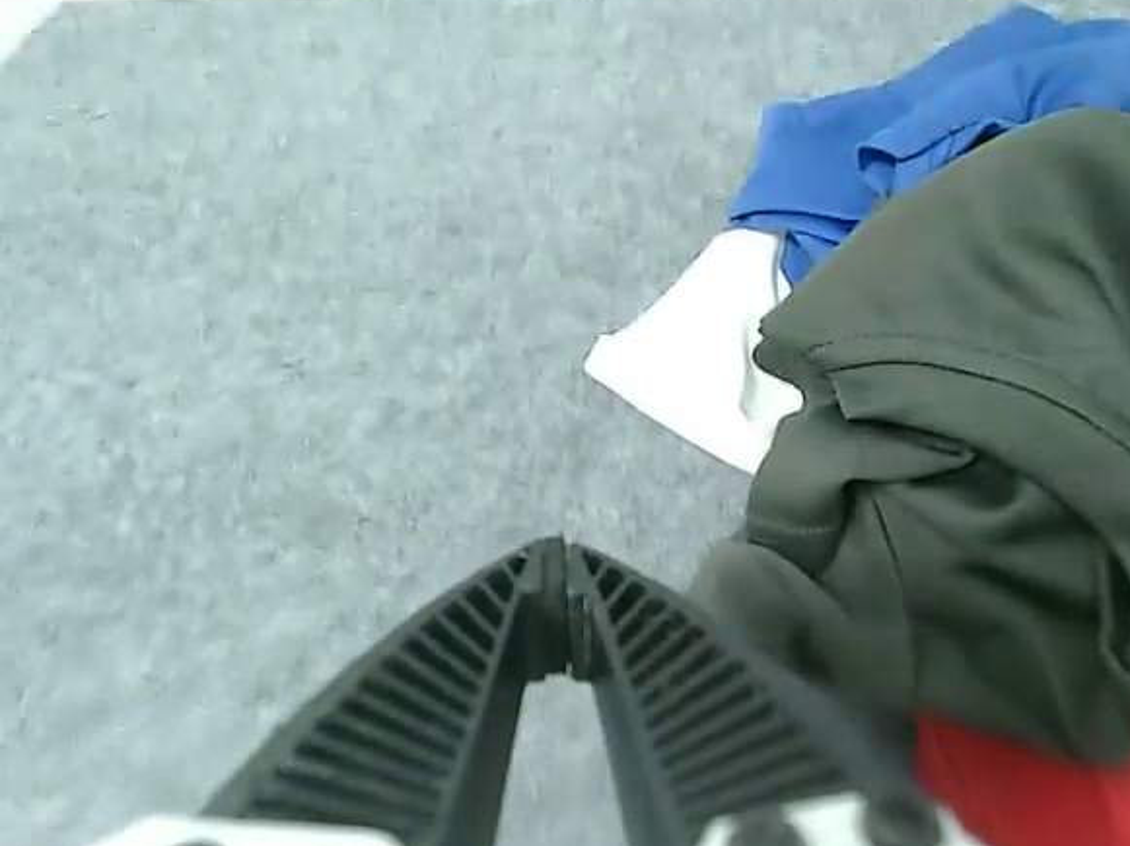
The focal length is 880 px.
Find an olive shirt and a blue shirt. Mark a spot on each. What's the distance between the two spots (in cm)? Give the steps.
Olive shirt: pixel (1012, 409), depth ≈ 21.2 cm
Blue shirt: pixel (973, 105), depth ≈ 27.8 cm
Gap in the image plane ≈ 9.7 cm
Depth gap = 27.8 - 21.2 = 6.6 cm
Distance = sqrt(gap in the image plane^2 + depth gap^2) = sqrt(9.7^2 + 6.6^2) = 11.7 cm
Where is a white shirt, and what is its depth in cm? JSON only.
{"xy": [697, 360], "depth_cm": 31.8}
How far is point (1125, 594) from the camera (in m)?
0.20
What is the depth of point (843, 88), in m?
0.40
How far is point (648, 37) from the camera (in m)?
0.44
